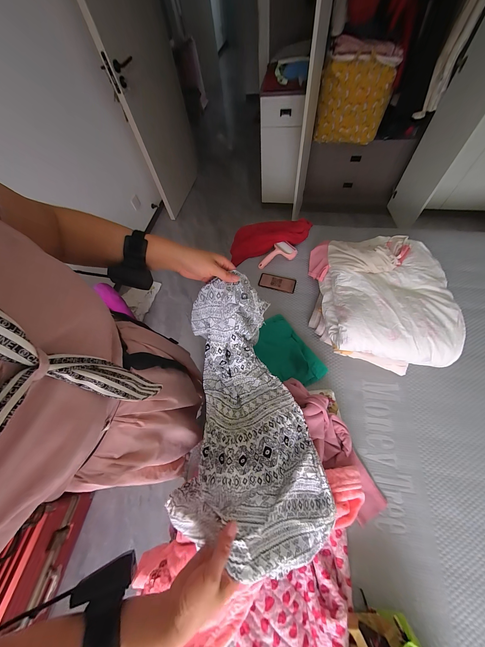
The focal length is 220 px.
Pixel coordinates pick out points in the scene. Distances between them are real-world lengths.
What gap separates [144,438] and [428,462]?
776 millimetres

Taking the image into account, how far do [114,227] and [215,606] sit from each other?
0.549 m

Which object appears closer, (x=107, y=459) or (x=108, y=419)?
(x=108, y=419)

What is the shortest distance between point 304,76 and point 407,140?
90.6cm

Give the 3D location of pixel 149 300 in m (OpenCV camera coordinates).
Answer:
(-0.656, -0.163, 1.561)

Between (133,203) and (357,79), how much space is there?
5.168ft

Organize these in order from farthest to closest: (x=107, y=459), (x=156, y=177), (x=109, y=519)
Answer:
1. (x=156, y=177)
2. (x=109, y=519)
3. (x=107, y=459)

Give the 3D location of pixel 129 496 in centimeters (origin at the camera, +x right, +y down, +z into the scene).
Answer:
(-56.3, 86.6, 111.9)

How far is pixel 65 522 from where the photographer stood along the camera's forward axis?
3.112 ft

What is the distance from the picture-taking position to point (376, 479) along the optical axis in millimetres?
627

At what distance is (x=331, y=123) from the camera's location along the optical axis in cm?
121.8

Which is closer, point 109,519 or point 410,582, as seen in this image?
point 410,582

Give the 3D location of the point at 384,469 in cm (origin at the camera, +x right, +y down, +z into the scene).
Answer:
(41.3, 42.4, 63.5)

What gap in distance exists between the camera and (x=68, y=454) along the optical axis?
0.202m

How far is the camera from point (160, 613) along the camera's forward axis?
0.275m

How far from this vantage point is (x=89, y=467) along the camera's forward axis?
0.351 metres

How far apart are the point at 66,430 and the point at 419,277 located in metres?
0.957

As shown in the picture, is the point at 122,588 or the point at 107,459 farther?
the point at 107,459

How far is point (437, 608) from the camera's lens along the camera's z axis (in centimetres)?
50.4

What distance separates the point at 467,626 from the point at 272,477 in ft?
1.904

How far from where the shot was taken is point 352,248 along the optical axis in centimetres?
76.0

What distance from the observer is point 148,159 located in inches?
59.61

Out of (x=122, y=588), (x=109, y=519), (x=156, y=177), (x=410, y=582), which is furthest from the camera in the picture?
(x=156, y=177)
